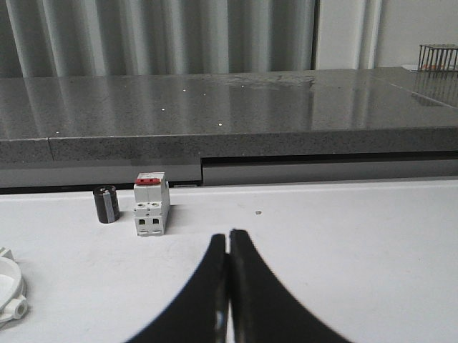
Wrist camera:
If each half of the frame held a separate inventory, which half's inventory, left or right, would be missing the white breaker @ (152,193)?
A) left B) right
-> B
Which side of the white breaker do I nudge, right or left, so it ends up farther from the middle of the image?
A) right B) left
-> A
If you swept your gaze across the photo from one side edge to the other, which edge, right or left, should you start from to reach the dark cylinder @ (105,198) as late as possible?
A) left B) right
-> B
